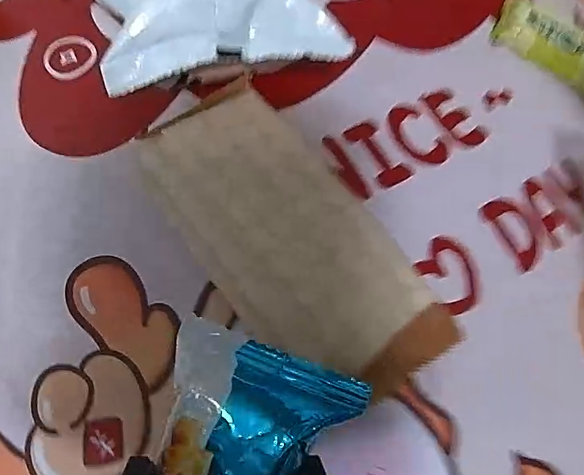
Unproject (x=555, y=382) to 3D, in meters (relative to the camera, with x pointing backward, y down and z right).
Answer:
(-0.173, 0.051, 0.107)

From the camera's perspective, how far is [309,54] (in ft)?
0.603

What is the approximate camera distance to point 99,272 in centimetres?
17.1

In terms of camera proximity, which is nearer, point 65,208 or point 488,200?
point 65,208

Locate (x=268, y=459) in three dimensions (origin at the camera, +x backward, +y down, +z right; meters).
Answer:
(-0.102, 0.049, -0.004)

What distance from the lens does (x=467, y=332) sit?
6.94 inches

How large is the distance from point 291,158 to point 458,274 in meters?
0.076

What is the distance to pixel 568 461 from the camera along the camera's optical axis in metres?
0.160

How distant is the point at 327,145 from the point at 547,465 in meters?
0.153

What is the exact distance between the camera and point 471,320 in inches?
7.02

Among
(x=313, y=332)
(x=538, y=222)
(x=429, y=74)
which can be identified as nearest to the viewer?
(x=313, y=332)

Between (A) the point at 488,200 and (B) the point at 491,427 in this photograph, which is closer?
(B) the point at 491,427

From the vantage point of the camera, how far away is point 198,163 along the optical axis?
0.176m

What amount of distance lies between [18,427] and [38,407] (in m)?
0.011

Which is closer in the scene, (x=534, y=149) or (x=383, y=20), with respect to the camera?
(x=534, y=149)

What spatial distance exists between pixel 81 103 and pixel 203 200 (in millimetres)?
84

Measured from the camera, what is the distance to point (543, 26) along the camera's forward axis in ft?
0.771

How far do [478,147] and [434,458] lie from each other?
0.437 feet

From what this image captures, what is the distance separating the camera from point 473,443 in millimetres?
160

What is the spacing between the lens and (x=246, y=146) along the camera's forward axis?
0.182 metres

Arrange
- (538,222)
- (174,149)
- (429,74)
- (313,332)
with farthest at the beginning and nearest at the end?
(429,74), (538,222), (174,149), (313,332)

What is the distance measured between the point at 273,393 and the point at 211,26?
0.132 m

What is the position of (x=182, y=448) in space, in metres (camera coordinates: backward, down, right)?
(-0.105, 0.048, -0.025)
